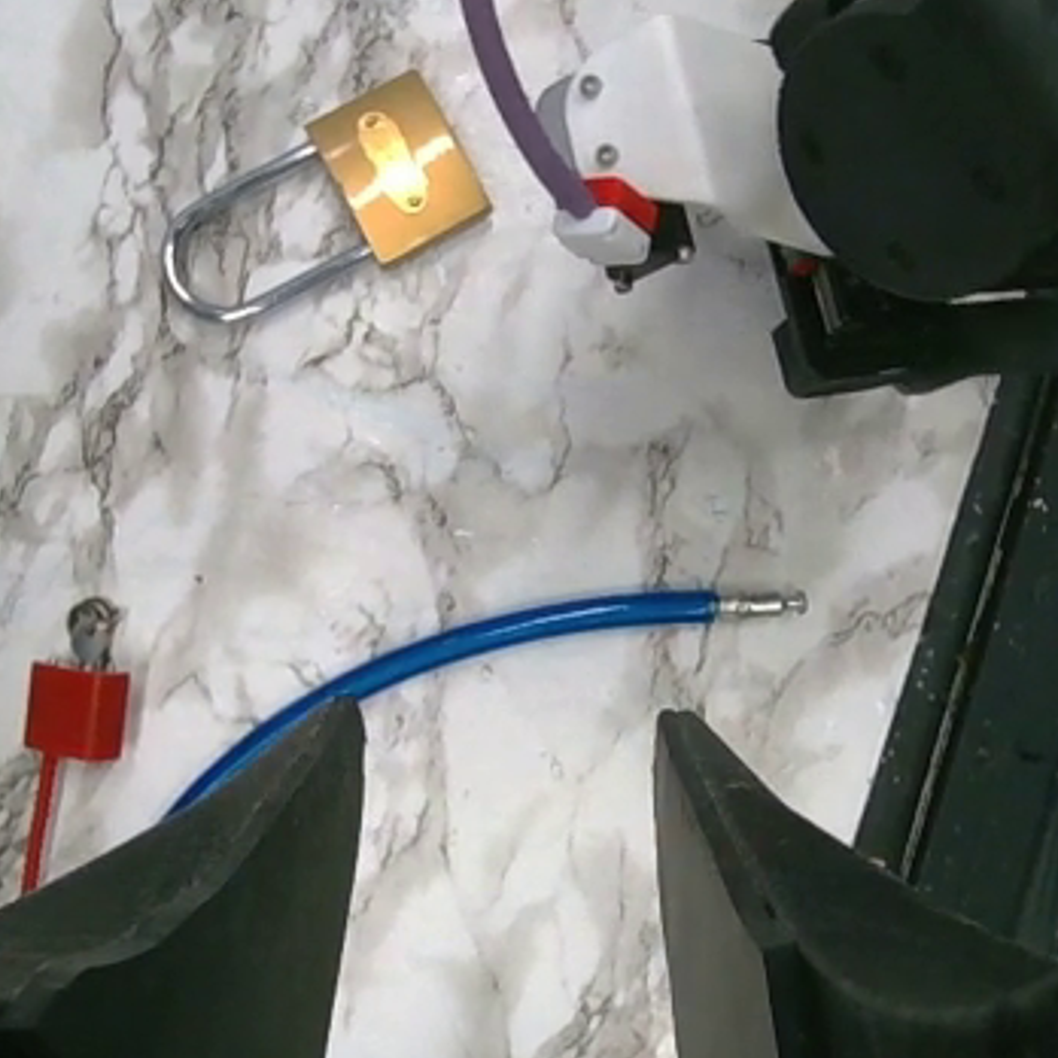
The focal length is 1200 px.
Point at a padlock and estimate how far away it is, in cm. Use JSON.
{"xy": [405, 177], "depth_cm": 41.7}
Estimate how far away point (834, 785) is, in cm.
44.4
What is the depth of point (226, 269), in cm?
42.8
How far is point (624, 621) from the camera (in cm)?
43.1
